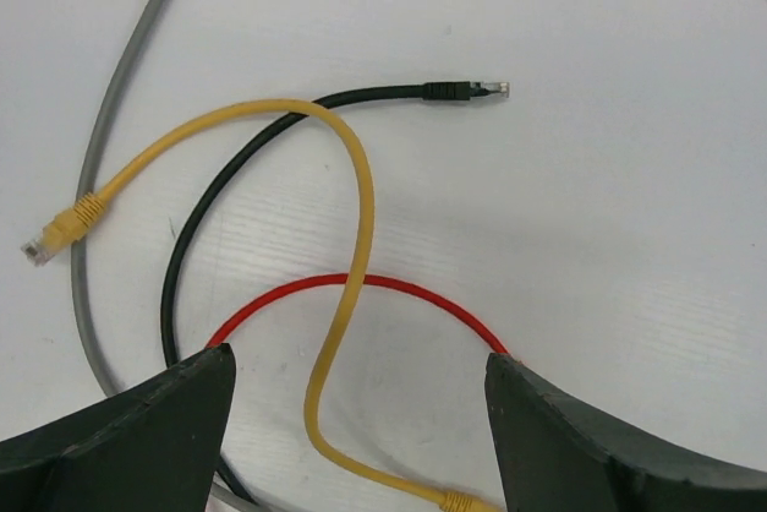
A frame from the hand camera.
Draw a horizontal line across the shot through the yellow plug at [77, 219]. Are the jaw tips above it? no
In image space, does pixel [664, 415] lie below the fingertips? yes
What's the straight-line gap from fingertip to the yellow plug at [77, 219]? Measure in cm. ~19 centimetres
